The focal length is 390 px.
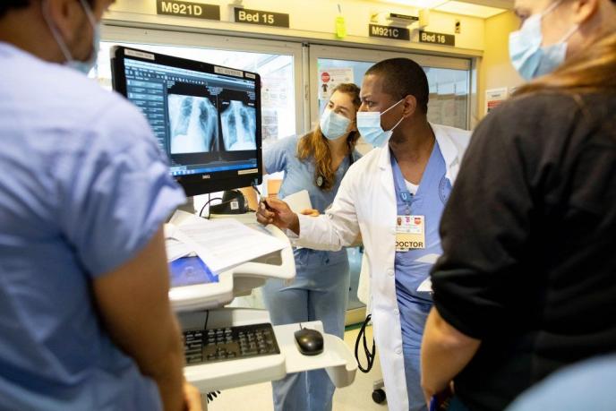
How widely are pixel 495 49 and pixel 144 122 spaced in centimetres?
359

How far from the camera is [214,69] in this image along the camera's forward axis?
117 cm

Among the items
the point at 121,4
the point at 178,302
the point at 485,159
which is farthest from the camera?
the point at 121,4

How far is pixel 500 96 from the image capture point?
3.29 m

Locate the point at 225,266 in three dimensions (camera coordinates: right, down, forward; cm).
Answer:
(-17, 13, 81)

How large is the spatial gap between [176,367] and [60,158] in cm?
35

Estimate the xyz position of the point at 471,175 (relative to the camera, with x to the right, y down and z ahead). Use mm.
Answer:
(239, -44, 570)

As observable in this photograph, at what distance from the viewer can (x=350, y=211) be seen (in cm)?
159

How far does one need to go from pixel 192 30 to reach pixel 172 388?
2.22 m

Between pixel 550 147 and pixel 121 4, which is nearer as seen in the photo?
pixel 550 147

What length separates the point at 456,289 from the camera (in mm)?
583

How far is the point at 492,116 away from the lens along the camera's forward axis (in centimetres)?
56

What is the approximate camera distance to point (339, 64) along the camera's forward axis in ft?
9.38

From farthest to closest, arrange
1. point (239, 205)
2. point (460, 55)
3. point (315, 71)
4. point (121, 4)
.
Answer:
point (460, 55) → point (315, 71) → point (121, 4) → point (239, 205)

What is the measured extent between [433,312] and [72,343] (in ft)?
1.78

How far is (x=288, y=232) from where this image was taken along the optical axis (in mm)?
1530

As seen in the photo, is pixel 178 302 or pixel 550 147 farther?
pixel 178 302

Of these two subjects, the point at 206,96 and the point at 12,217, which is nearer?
the point at 12,217

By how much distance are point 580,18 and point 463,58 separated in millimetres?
3117

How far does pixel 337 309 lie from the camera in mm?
1895

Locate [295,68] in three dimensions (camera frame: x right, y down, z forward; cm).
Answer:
(-8, -94, 269)

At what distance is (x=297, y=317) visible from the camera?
1809 mm

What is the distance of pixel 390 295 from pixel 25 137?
122 cm
